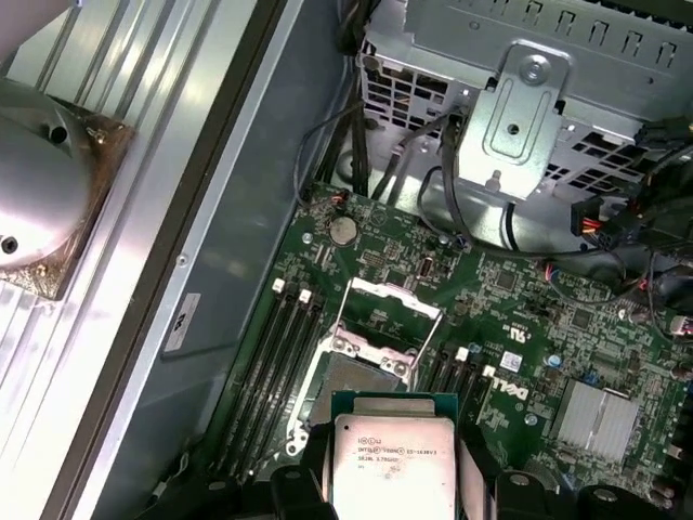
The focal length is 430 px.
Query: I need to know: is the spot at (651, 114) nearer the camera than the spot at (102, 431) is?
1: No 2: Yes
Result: 1: No
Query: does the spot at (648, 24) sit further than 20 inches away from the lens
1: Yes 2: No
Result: 2: No
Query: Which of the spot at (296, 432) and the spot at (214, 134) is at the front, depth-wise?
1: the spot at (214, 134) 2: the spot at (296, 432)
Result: 1: the spot at (214, 134)
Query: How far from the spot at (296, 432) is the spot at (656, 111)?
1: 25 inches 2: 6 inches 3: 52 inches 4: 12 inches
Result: 4: 12 inches
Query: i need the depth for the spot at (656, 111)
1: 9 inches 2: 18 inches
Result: 1: 9 inches
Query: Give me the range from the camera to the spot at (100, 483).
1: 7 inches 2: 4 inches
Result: 1: 7 inches
